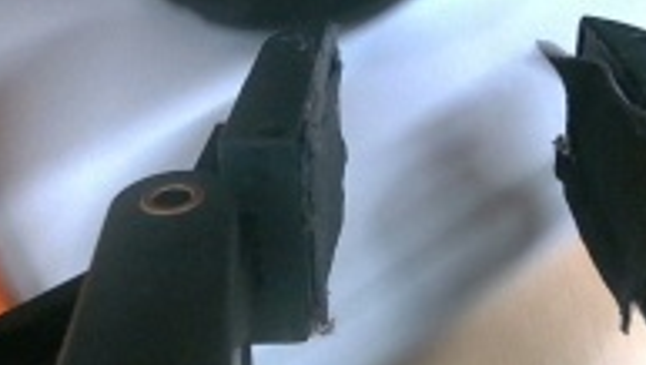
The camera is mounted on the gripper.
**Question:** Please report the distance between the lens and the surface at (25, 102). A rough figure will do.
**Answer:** 14 cm

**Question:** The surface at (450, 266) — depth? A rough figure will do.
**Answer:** 12 cm

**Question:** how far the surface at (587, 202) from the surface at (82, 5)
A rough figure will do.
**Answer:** 10 cm

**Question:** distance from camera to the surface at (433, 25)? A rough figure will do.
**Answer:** 14 cm

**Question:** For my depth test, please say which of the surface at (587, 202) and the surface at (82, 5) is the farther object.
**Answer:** the surface at (82, 5)

